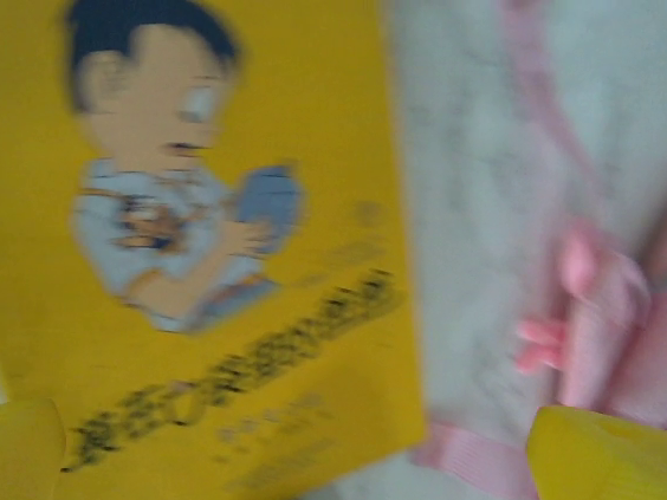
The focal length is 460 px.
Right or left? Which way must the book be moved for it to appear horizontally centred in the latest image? right
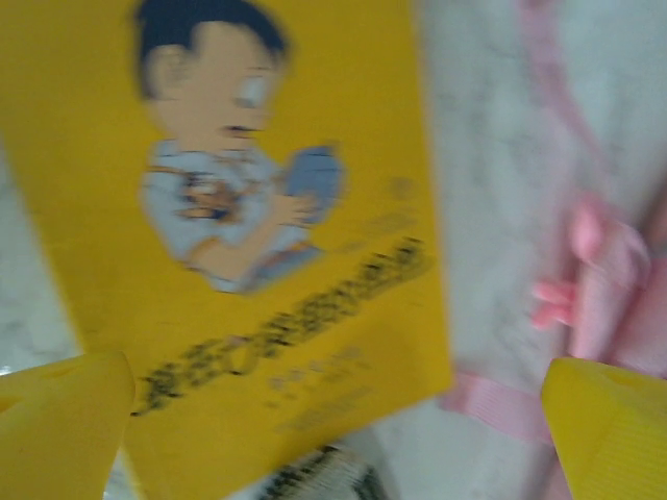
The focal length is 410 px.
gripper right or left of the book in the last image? right
